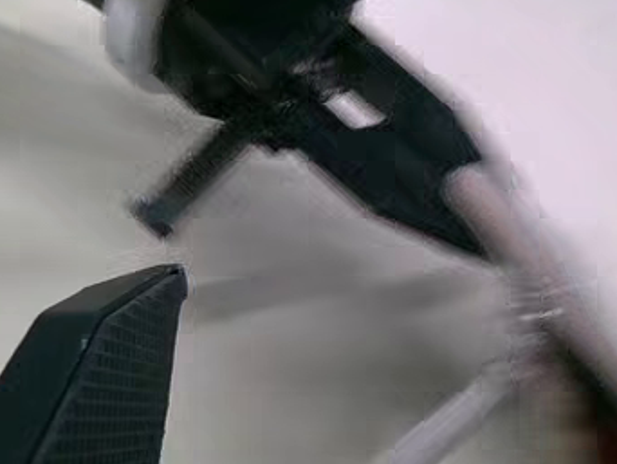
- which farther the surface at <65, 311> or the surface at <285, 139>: The surface at <285, 139>.
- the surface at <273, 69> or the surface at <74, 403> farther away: The surface at <273, 69>.
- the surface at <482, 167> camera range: 179 mm.
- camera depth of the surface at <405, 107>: 183 mm.
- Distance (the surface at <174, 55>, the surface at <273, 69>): 29 mm.
